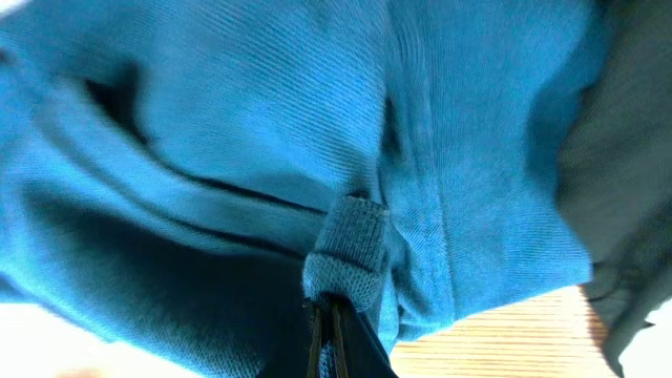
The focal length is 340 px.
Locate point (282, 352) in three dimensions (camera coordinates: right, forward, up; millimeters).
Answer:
(-9, 63, -30)

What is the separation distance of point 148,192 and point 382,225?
0.088 meters

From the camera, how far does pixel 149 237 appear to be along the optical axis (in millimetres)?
131

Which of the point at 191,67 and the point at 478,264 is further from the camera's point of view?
the point at 478,264

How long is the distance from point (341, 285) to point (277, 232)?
0.138ft

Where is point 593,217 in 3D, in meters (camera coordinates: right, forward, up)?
(0.111, 0.143, -0.013)

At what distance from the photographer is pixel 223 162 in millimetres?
119

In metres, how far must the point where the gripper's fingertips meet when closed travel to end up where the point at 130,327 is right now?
0.072

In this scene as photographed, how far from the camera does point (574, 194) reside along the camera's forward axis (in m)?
0.139

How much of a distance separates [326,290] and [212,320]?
4.5 centimetres

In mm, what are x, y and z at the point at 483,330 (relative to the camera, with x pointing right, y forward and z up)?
(94, 211, -89)

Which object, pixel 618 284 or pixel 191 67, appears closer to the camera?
pixel 191 67

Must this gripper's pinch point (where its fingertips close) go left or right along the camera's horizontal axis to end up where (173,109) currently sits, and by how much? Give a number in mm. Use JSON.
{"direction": "left", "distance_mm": 53}

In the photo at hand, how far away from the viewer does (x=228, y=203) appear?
0.415 feet

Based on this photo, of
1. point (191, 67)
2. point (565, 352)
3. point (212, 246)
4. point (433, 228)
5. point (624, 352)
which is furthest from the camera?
point (565, 352)

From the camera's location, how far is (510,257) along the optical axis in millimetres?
161

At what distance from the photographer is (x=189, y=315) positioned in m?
0.115

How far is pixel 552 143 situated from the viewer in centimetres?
13.2

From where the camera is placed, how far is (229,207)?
0.417ft

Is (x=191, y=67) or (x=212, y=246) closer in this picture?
(x=191, y=67)

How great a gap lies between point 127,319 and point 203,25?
9.9 cm

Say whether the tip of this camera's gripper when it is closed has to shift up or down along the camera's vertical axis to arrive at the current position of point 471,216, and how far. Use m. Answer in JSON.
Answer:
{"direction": "up", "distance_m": 0.022}

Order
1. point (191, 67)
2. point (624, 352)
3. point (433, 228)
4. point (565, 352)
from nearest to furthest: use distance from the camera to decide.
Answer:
1. point (191, 67)
2. point (433, 228)
3. point (624, 352)
4. point (565, 352)

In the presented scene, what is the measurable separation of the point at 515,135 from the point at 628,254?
8.3 centimetres

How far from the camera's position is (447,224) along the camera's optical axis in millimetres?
153

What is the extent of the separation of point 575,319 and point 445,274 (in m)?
0.091

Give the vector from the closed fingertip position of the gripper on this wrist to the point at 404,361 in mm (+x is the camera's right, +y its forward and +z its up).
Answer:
(53, 156, -94)
